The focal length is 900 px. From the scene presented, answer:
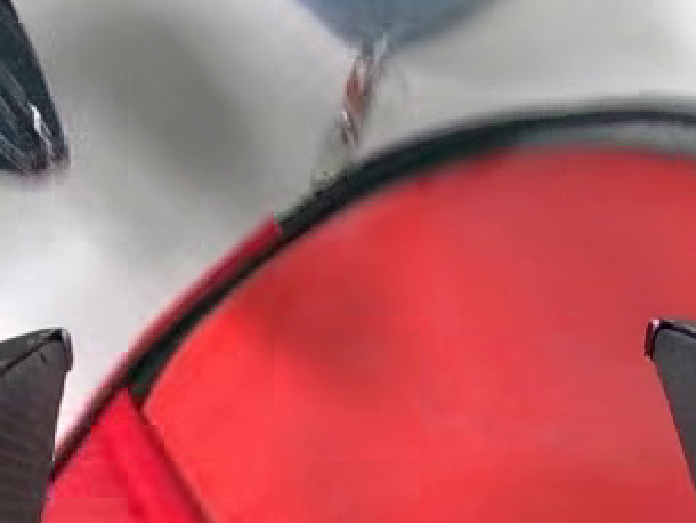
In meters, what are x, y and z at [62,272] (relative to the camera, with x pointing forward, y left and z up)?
(0.221, 0.072, -0.003)

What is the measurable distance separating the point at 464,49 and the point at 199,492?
0.132 m

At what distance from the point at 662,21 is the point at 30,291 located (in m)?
0.172

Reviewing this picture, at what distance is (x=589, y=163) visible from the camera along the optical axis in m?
0.203

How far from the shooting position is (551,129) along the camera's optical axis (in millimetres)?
209

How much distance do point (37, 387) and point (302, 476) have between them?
91mm

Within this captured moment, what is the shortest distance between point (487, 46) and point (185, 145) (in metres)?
0.082

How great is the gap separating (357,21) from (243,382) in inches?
4.38

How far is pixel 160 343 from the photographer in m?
0.192

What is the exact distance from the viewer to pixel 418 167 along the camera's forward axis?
20.8cm

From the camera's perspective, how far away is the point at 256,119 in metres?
0.236

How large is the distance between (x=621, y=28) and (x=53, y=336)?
0.179 metres

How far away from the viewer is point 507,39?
237mm

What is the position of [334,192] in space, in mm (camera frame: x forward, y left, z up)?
(207, 3, 16)

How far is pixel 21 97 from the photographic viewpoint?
0.418 feet

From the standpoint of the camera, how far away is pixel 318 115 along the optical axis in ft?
0.770

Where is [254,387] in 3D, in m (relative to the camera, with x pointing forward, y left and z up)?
(0.185, 0.019, -0.026)

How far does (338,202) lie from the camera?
8.07 inches

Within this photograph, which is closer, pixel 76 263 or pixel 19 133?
pixel 19 133
